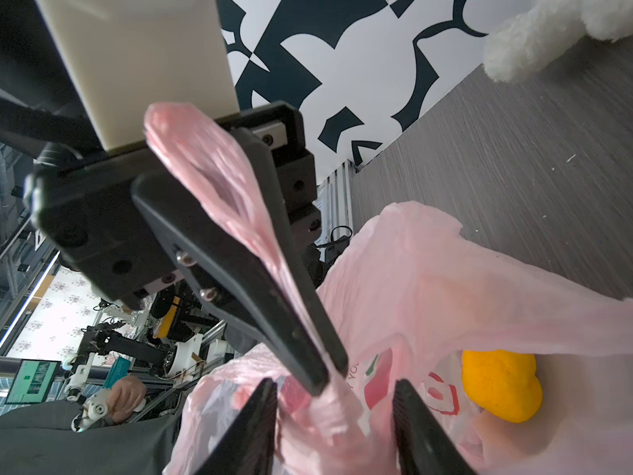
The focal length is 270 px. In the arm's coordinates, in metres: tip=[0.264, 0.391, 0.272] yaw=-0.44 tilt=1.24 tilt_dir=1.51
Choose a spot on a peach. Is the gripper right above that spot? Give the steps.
Peach: at (499, 384)
Where the gripper would land: (541, 422)
Offset right in the image ≈ -0.008 m
Offset up in the image ≈ 0.023 m
Image right, in the arm's axes = (cos(yaw), sin(yaw)) = (cos(-0.44), sin(-0.44)) = (0.905, -0.426)
Image up, in the arm's axes = (-sin(yaw), cos(yaw)) = (0.426, 0.905)
Move = offset right × image right + offset up × image up = -0.008 × (0.905, -0.426) + 0.023 × (0.426, 0.905) = (0.003, 0.024) m
Goal = tip + move = (0.264, 0.391) + (0.003, 0.024) = (0.267, 0.415) m
Length of the move = √(0.003² + 0.024²) = 0.024 m
Lined up (within 0.02 m)? 0.024 ≥ 0.02, so no
